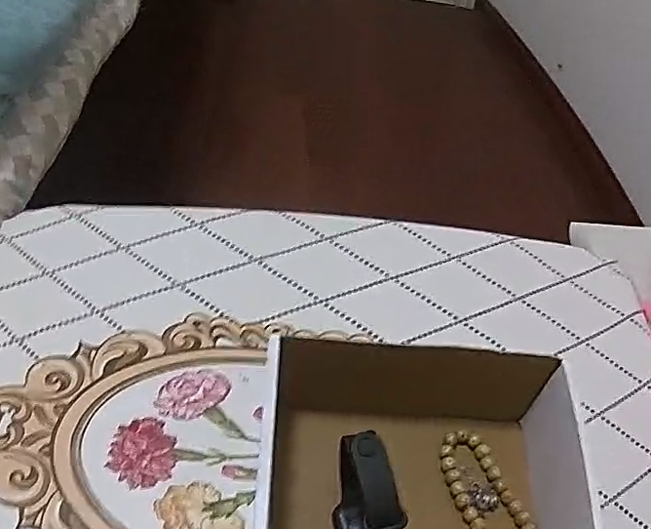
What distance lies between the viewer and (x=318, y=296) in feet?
1.469

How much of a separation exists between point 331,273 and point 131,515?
9.39 inches

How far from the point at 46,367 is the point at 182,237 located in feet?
0.513

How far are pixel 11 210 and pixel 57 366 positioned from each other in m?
0.237

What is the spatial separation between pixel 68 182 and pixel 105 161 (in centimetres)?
10.3

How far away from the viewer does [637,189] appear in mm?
1241

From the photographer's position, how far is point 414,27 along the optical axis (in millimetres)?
2015

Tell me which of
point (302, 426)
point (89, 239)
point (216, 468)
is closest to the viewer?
point (216, 468)

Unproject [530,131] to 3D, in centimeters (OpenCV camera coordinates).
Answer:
(57.8, -38.7, 159.3)

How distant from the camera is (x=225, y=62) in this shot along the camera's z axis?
65.14 inches

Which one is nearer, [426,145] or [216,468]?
[216,468]

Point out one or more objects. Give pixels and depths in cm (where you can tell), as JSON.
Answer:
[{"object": "open cardboard box", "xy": [574, 439], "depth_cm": 31.0}, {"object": "beige bead bracelet", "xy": [486, 488]}, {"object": "black wristband", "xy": [369, 488], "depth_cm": 28.8}]

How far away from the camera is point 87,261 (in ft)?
1.474

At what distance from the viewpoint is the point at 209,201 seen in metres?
1.202

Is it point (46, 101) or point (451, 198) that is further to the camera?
point (451, 198)

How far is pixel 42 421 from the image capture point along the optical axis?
345mm

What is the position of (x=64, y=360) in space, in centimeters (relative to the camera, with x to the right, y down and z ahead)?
(-17.9, 6.3, 38.1)

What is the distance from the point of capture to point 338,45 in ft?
5.941
